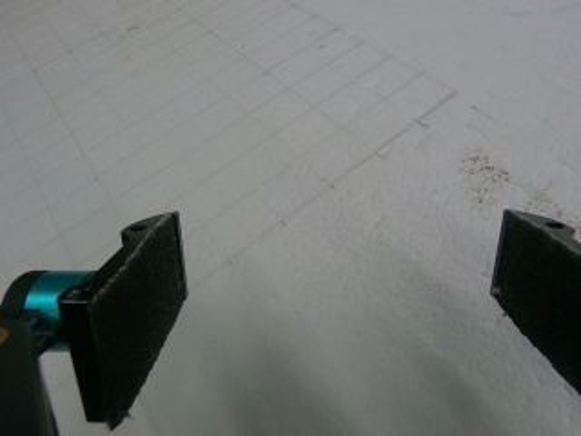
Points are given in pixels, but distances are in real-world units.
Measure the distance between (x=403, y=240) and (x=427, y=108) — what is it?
6.6 centimetres

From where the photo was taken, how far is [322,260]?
0.135m

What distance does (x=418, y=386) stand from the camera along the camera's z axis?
0.108 meters

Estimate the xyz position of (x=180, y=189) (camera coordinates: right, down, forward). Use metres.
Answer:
(-0.046, -0.012, 0.165)

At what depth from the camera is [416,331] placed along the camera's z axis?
0.117 meters

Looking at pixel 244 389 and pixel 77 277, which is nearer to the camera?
pixel 77 277

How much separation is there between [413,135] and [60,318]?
0.138 meters

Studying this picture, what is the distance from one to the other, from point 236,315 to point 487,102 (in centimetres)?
13.2

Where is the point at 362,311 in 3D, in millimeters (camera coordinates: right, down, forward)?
(22, 29, 123)

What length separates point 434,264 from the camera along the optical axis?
12.7cm

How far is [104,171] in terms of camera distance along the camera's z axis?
0.180 m

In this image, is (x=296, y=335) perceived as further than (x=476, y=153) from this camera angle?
No

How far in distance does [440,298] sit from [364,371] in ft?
0.106

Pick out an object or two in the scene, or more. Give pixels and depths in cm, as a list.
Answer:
- white gridded mat [295,118]: 17.7 cm

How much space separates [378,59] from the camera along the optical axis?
7.47 inches

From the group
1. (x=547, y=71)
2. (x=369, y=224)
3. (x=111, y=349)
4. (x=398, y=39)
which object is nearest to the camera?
(x=111, y=349)

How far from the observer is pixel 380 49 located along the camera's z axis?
0.193 metres

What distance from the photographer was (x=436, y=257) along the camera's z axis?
0.129m
